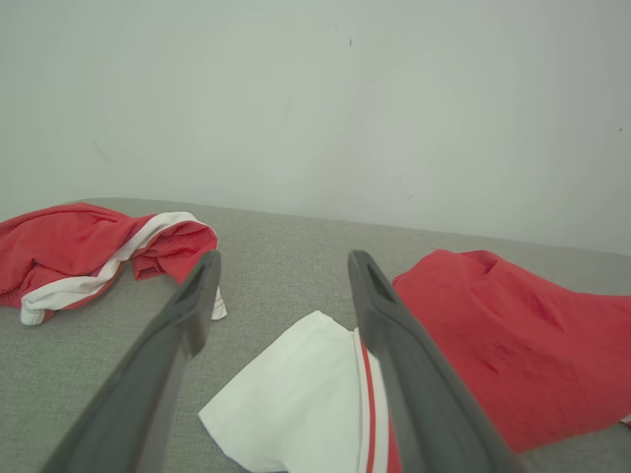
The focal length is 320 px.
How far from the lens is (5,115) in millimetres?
456

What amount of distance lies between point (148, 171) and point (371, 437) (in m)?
0.531

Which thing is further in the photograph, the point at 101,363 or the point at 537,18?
the point at 537,18

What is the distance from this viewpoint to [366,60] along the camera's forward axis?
20.40 inches

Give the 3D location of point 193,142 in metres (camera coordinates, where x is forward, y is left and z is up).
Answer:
(0.528, 0.208, 0.160)

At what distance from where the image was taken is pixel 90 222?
0.876ft

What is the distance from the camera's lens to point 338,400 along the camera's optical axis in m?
0.214

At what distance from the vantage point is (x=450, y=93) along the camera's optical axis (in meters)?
0.563

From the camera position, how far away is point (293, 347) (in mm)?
248

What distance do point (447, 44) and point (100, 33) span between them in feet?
1.733

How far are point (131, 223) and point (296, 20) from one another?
0.400 m

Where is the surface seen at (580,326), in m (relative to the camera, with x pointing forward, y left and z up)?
(0.249, -0.197, -0.068)

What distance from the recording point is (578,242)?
758mm

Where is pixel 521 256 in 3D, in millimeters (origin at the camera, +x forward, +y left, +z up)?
(490, -299, -30)

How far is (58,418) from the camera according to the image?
173 millimetres

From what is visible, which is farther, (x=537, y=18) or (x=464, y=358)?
(x=537, y=18)

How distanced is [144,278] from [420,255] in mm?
327

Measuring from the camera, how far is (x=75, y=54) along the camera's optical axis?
0.441m

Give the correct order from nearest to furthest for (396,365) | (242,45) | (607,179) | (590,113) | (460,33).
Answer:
(396,365) < (242,45) < (460,33) < (590,113) < (607,179)

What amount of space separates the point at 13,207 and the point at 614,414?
0.827 meters

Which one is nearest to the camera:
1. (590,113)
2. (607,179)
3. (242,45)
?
(242,45)

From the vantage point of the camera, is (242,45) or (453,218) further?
(453,218)

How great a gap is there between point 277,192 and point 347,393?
0.431m
